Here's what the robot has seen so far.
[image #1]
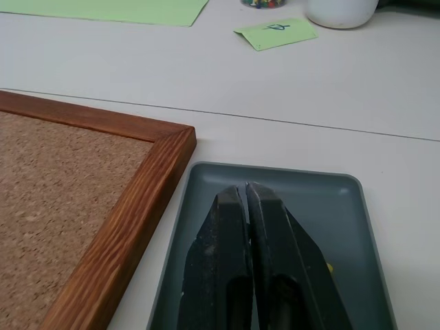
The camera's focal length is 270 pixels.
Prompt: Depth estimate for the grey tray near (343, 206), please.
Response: Approximately 14 centimetres.

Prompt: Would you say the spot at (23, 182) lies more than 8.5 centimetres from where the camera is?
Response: Yes.

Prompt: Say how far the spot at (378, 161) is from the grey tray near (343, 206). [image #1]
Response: Approximately 5 centimetres.

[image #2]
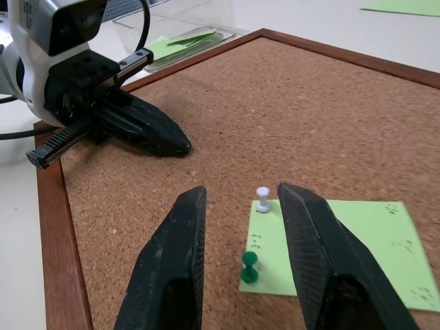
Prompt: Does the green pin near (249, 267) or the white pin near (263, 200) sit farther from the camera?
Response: The white pin.

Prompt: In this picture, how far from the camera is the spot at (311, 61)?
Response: Approximately 26 centimetres.

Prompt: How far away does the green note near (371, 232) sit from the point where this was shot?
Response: Approximately 12 centimetres.

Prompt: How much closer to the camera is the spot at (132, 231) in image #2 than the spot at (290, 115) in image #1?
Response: 5 centimetres.

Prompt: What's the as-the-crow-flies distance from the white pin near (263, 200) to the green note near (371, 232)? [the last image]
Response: Approximately 5 centimetres.

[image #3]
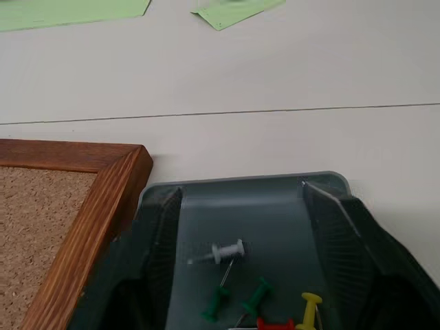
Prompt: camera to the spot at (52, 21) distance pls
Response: Approximately 28 centimetres.

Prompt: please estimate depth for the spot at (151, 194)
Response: Approximately 13 centimetres.

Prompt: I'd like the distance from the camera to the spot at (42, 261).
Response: Approximately 11 centimetres.

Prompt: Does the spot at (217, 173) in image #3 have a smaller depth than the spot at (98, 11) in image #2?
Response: Yes.

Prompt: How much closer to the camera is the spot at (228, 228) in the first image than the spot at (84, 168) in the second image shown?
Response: 13 centimetres.

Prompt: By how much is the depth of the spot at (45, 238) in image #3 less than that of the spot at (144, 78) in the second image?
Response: 18 centimetres.

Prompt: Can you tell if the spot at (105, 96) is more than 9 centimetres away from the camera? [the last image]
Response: Yes.

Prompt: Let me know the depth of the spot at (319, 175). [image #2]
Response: Approximately 15 centimetres.

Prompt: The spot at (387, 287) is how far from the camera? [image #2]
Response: Approximately 6 centimetres.

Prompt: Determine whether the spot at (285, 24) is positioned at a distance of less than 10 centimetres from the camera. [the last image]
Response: No.

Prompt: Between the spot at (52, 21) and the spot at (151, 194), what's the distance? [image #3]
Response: Approximately 27 centimetres.

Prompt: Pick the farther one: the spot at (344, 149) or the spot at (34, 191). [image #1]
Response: The spot at (344, 149).

